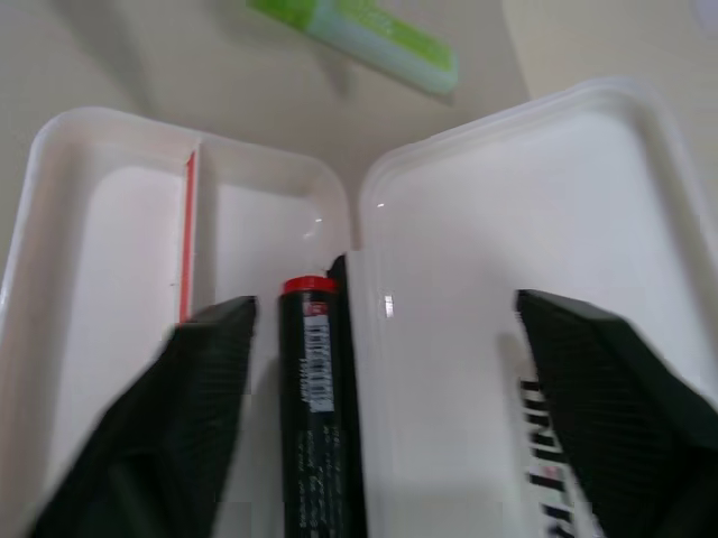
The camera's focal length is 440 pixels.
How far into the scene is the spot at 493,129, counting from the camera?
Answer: 13.5 cm
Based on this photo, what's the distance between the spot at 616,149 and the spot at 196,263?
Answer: 12.0 cm
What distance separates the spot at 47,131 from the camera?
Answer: 11.4 cm
